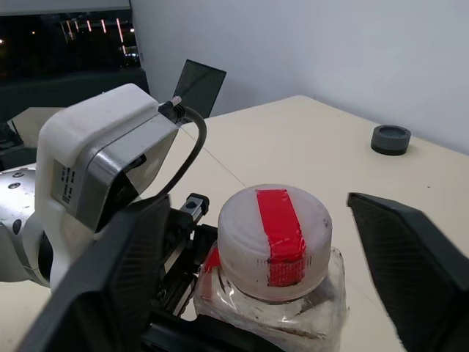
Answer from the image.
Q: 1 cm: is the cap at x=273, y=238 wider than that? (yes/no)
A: Yes
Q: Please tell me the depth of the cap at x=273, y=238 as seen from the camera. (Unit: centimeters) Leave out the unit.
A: 7.5
